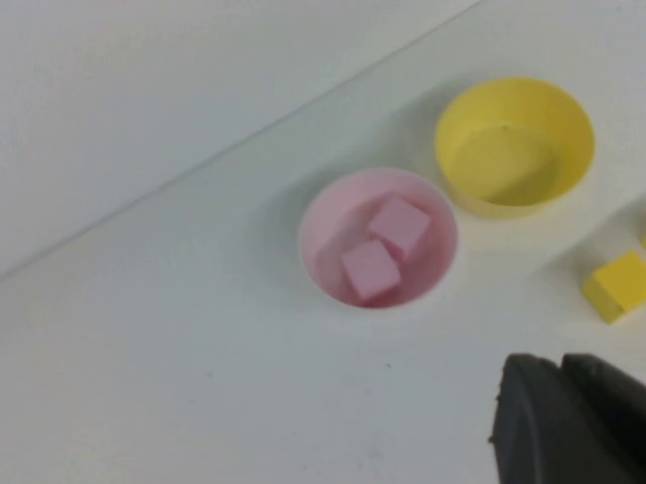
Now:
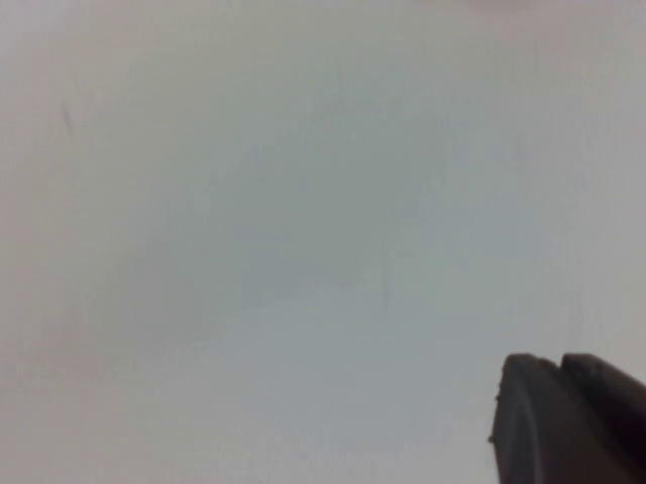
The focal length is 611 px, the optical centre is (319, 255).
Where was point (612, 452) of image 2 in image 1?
on the gripper
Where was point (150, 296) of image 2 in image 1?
out of view
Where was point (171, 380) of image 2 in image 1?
out of view
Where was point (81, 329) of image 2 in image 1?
out of view
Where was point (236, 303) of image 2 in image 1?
out of view
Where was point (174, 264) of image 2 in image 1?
out of view
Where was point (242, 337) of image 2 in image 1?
out of view
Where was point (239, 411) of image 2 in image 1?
out of view
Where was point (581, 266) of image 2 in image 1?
out of view
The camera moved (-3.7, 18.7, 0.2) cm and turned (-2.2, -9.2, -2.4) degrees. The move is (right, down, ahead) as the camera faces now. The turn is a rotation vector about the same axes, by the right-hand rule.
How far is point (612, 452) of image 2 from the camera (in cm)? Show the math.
Match in image 1: it moves with the camera, so can't triangulate
Estimated depth ~ 8.0 cm
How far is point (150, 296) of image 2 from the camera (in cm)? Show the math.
Match in image 1: out of view, so can't triangulate
Estimated depth ~ 45.5 cm
